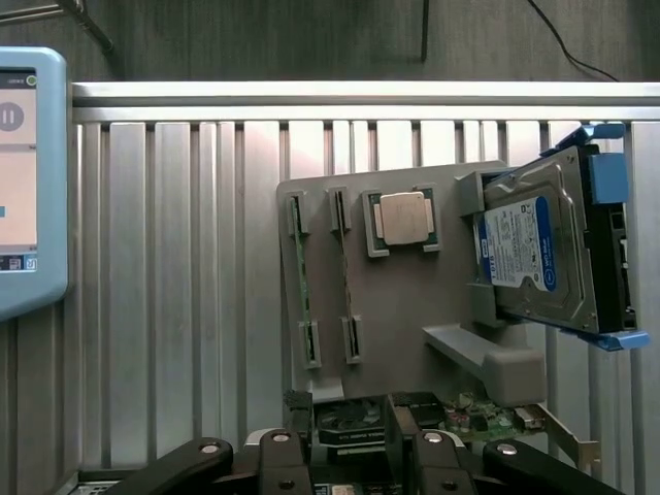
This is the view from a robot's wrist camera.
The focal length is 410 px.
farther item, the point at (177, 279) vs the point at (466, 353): The point at (177, 279).
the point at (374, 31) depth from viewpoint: 125.1 centimeters.
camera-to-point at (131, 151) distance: 35.7 centimeters.
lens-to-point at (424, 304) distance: 35.7 centimeters.
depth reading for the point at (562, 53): 127.6 centimeters.
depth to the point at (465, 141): 37.0 centimeters.
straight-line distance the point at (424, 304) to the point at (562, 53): 131.9 centimeters.
